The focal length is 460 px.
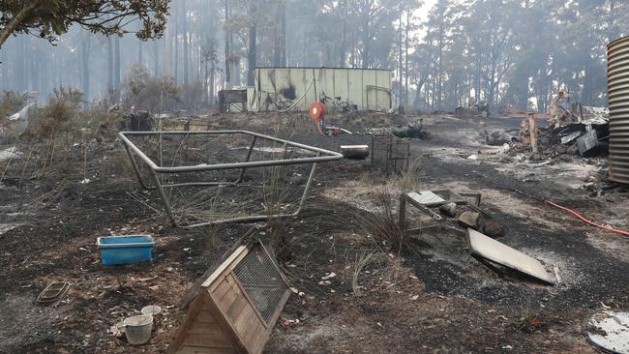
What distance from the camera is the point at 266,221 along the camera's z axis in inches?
197

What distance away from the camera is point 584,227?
5.71 metres

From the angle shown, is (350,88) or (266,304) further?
(350,88)

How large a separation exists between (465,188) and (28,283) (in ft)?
22.3

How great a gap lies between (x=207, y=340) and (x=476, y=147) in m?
15.9

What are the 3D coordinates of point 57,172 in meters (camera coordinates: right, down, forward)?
(-4.42, -0.07, 7.88)

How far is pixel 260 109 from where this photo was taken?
25.7 m

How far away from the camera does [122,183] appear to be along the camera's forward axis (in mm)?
7492

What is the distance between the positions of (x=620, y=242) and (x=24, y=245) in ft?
20.6

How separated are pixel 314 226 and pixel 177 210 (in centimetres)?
153

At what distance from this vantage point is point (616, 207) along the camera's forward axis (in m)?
6.59

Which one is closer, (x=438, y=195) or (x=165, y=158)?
(x=438, y=195)

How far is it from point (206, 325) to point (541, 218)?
5212mm

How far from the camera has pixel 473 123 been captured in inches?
1008

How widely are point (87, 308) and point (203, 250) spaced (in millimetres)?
1334

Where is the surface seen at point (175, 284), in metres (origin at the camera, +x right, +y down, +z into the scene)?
(-1.09, 0.85, 3.61)

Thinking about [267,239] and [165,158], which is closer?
[267,239]

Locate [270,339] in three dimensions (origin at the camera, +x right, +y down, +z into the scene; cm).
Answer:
(-28, 103, 288)

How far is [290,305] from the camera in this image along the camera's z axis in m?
3.41

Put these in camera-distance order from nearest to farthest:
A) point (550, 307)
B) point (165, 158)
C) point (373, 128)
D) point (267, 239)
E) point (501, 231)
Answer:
point (550, 307) < point (267, 239) < point (501, 231) < point (165, 158) < point (373, 128)

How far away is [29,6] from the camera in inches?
115

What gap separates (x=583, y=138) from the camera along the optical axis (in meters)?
11.0

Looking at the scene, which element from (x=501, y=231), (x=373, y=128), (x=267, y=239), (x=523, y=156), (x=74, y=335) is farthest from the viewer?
(x=373, y=128)
